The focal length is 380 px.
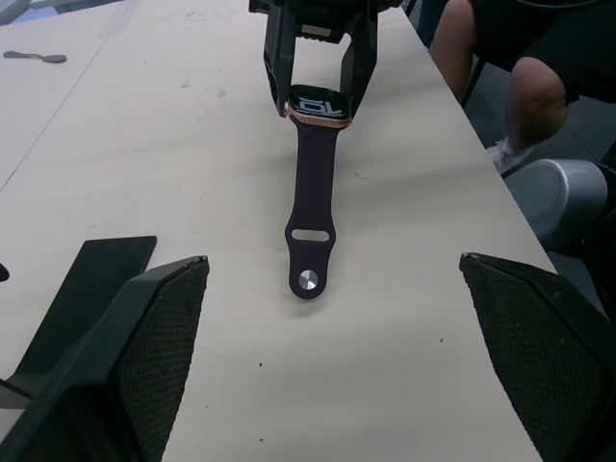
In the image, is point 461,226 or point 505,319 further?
point 461,226

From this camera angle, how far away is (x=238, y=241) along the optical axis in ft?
0.842

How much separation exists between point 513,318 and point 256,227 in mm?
200

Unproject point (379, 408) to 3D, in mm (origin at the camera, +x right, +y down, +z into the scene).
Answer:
(34, 82, 171)

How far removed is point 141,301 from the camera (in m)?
0.069

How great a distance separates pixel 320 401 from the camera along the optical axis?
0.177 meters

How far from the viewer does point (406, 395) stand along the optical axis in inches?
6.77

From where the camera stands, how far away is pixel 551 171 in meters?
0.369

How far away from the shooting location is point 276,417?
0.577ft

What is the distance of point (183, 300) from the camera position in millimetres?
84

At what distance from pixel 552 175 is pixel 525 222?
184mm

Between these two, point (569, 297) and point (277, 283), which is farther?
point (277, 283)

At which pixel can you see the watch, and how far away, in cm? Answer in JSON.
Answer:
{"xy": [318, 103], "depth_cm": 20.0}

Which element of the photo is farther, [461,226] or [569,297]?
[461,226]

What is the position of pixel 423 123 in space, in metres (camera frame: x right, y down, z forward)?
(0.099, -0.088, 0.313)

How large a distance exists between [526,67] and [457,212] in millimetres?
860

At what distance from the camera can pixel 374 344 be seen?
191 mm

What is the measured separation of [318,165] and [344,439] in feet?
0.432
